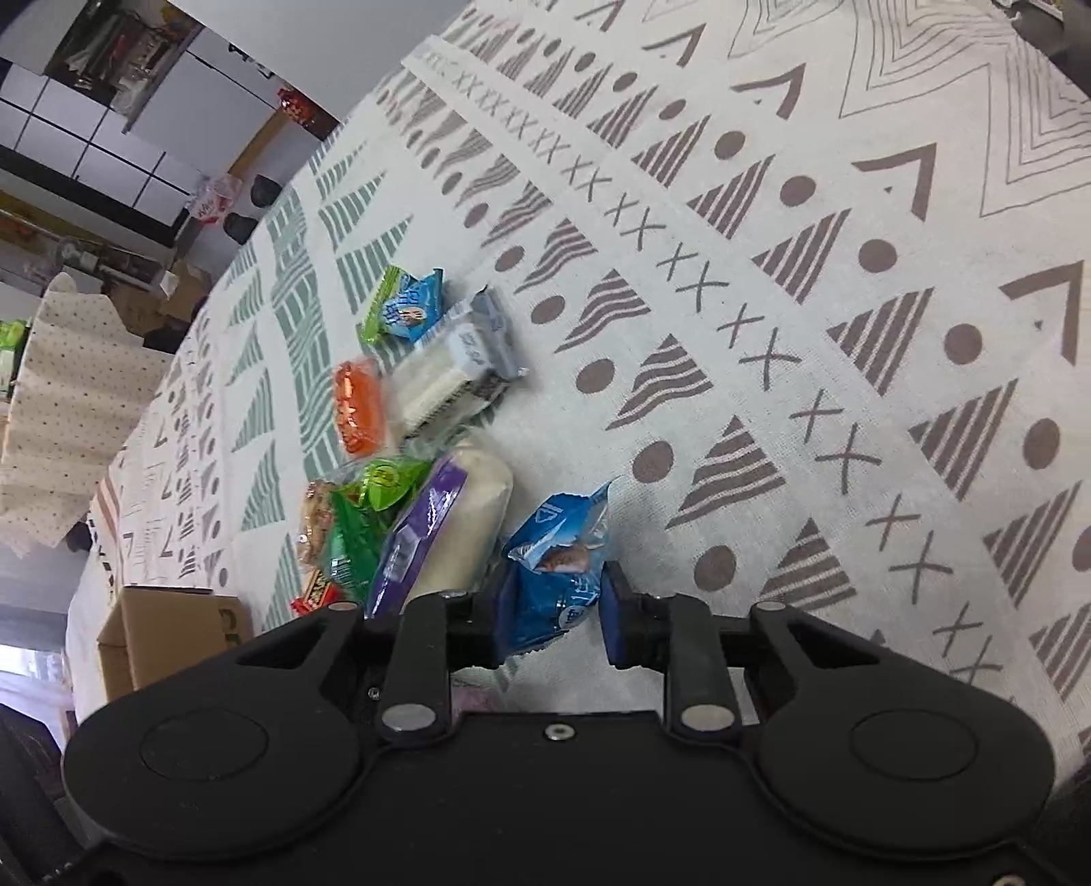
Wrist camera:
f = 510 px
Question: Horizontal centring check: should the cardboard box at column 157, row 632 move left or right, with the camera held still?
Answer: Right.

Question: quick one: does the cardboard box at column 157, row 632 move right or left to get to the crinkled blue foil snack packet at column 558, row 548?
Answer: Right.

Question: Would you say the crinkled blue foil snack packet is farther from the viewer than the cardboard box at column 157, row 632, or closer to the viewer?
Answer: Closer.

